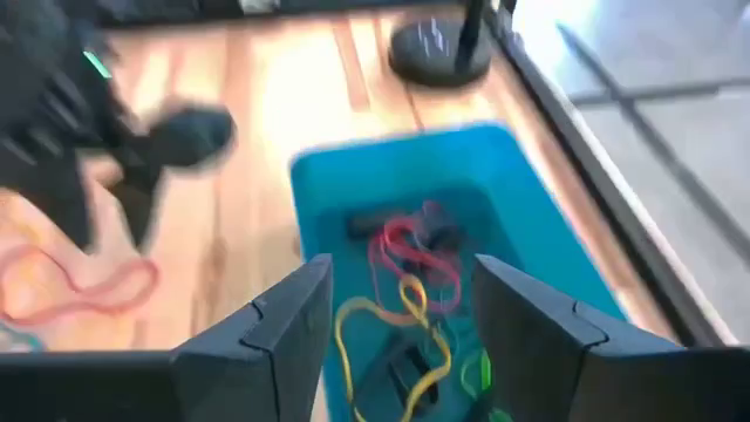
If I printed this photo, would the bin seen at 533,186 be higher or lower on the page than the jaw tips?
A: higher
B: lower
A

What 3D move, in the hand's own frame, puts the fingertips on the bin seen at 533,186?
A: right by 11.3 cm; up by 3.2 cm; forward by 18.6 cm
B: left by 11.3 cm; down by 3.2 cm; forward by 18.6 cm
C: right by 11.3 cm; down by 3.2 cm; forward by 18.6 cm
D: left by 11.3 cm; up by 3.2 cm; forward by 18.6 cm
C

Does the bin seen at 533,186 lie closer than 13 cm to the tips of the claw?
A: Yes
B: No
B

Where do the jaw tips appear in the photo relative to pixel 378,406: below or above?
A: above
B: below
A

